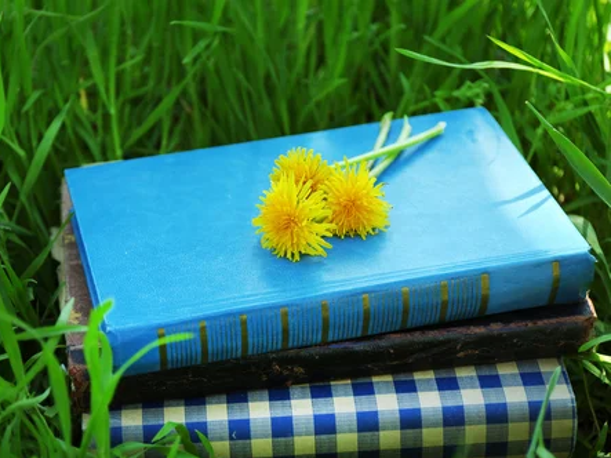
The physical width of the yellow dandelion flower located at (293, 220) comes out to 3.3 cm.
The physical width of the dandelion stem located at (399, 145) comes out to 0.3 cm.
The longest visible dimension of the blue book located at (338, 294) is 20.7 cm.
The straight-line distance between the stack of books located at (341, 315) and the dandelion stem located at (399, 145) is 11.2 cm.
